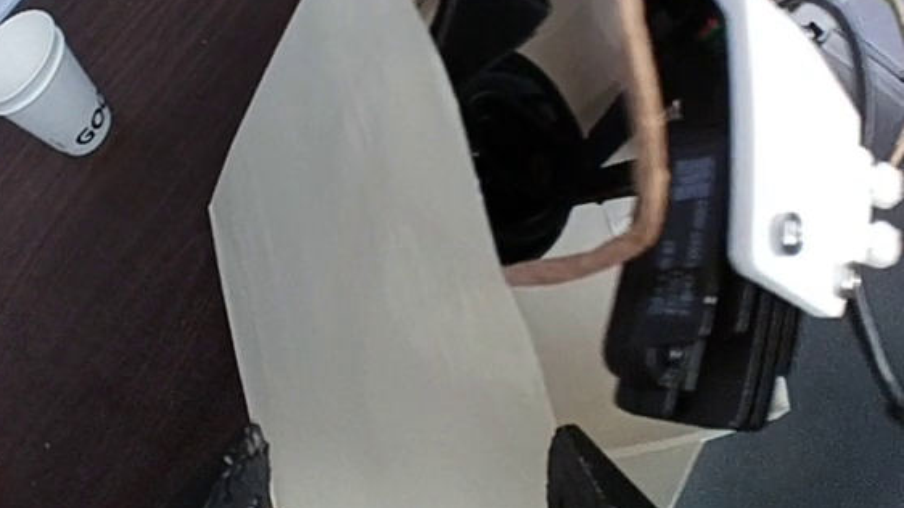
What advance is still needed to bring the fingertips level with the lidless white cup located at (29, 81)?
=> ~0.267 m.
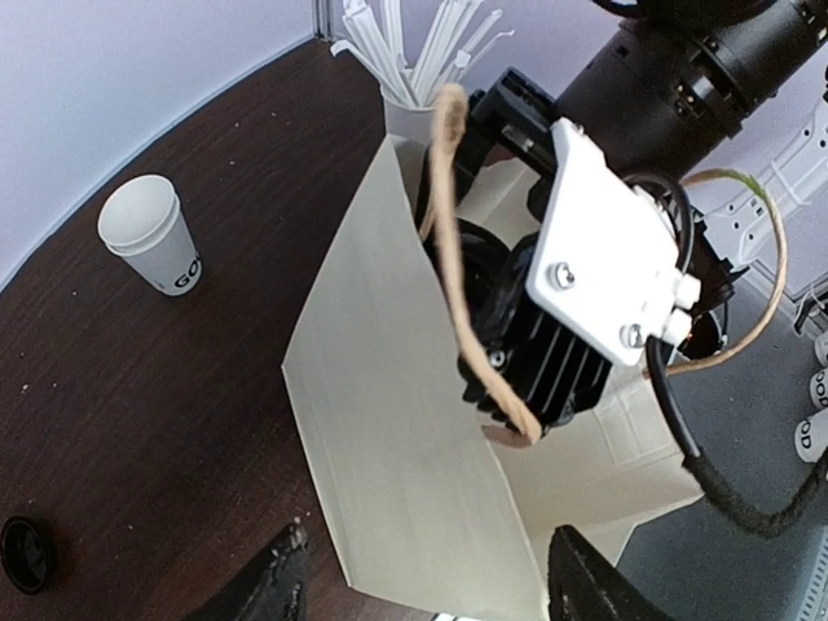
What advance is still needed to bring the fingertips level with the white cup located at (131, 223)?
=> ~0.315 m.
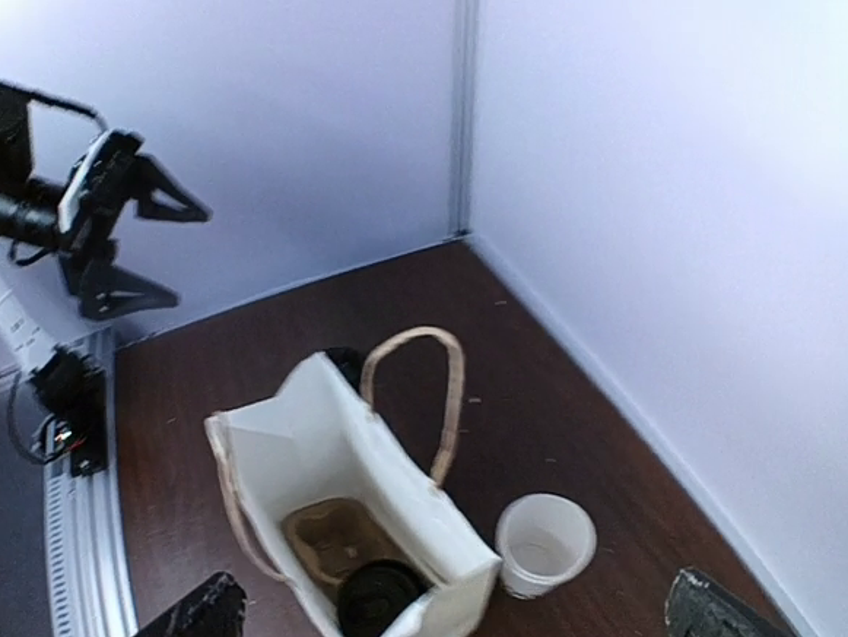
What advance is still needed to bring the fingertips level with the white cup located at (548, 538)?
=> ~0.284 m.
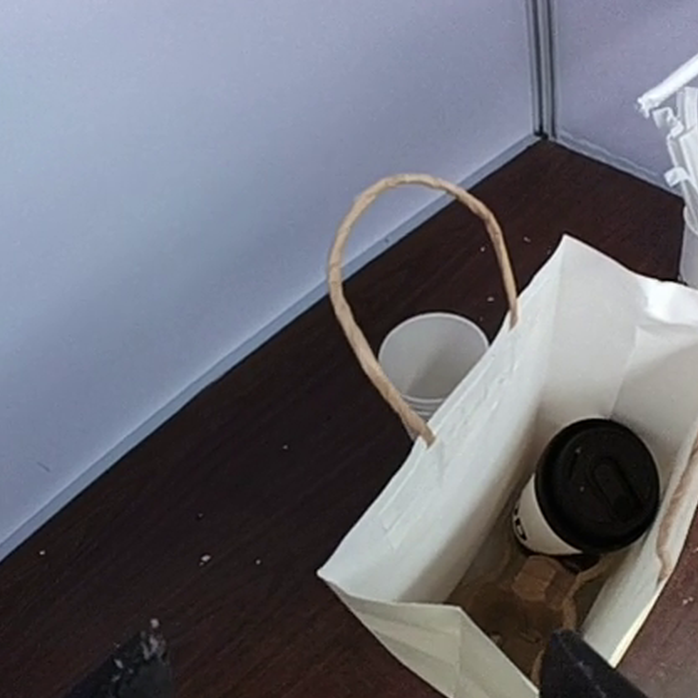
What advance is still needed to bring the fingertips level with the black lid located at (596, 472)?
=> ~0.212 m.
